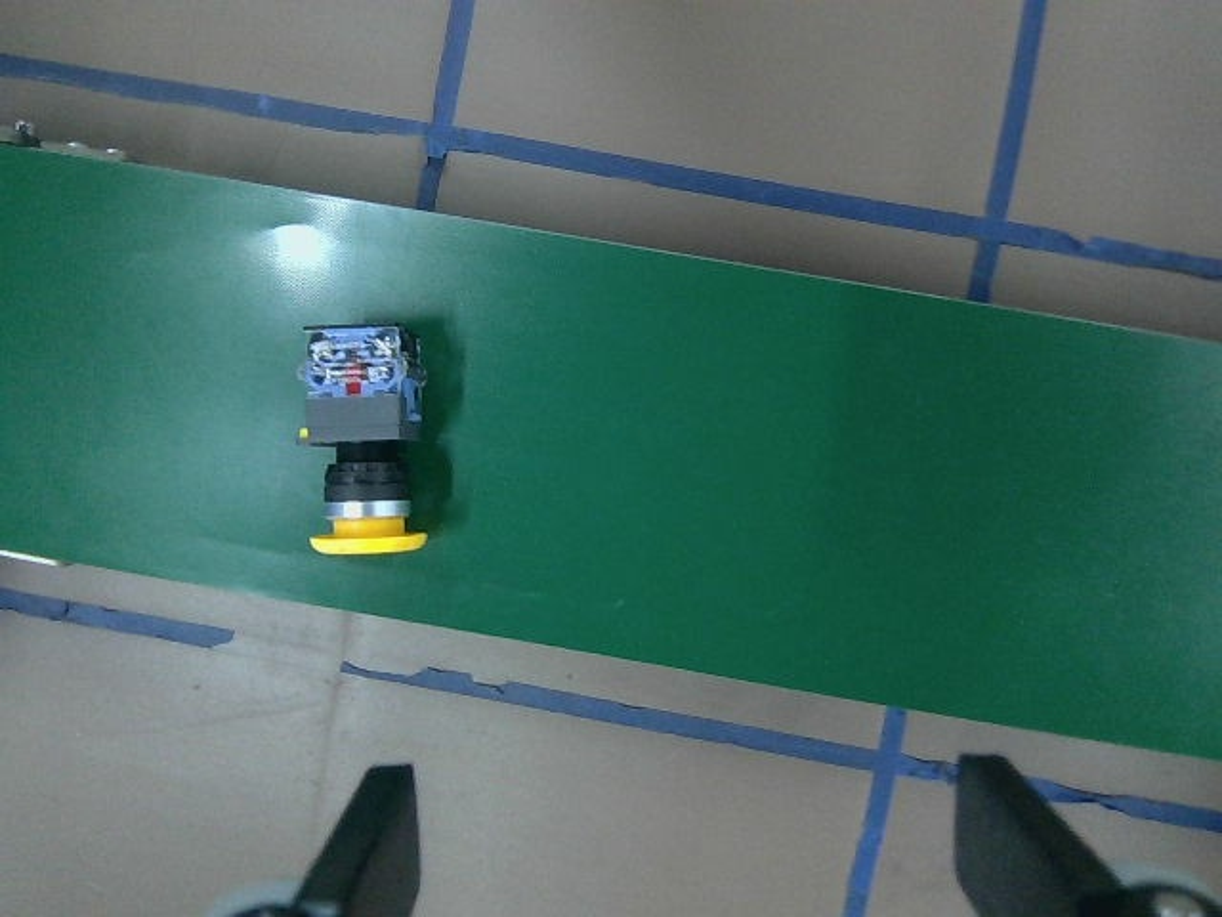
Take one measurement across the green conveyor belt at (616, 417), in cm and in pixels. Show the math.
Actual size ≈ 14.8 cm
Endpoints: (578, 648), (644, 250)
Size in pixels = √((644 − 578)² + (648 − 250)²) = 403 px
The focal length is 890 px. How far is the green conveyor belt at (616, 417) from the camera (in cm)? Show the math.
Depth = focal length × actual size / size in pixels = 890 × 14.8 / 403 = 32.7 cm
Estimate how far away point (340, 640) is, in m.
0.41
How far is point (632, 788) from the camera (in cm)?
40.7
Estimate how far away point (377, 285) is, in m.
0.33
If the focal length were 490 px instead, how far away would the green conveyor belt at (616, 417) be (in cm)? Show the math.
Depth = focal length × actual size / size in pixels = 490 × 14.8 / 403 = 18.0 cm
